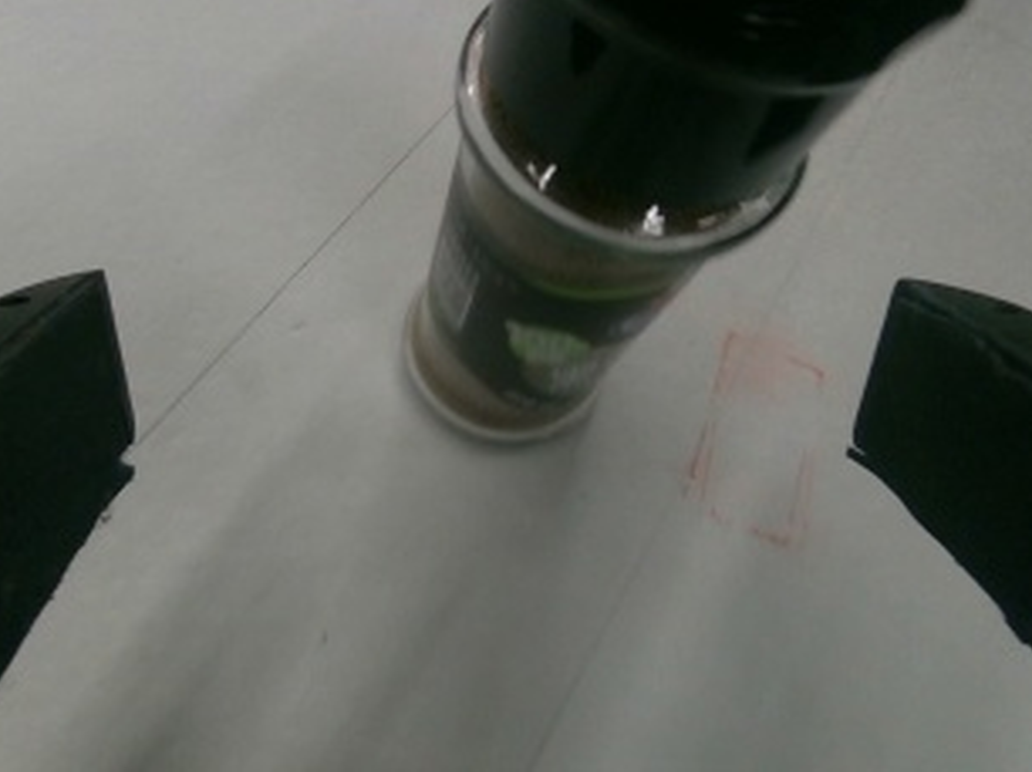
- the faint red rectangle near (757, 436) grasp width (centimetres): 2.6
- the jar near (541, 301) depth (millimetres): 99
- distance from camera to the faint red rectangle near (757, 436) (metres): 0.158
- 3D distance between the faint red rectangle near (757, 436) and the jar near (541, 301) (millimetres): 83
